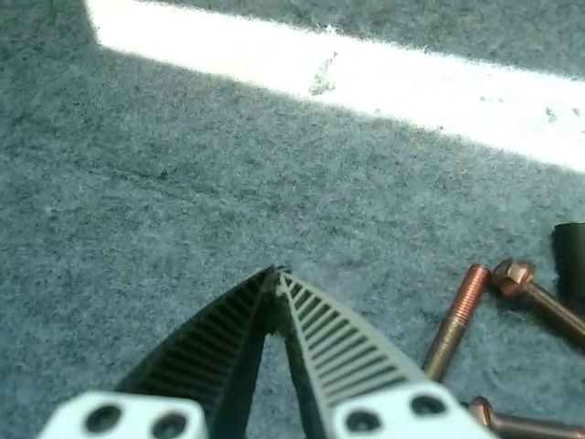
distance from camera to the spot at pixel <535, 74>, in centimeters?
about 21.8 cm
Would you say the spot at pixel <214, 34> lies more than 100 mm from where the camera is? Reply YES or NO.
YES
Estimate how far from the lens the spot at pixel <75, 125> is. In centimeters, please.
about 22.3 cm
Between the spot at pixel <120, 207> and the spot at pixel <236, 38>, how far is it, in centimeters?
about 11.1 cm
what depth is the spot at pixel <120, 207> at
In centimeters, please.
about 21.1 cm
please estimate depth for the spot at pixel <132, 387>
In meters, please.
about 0.082 m
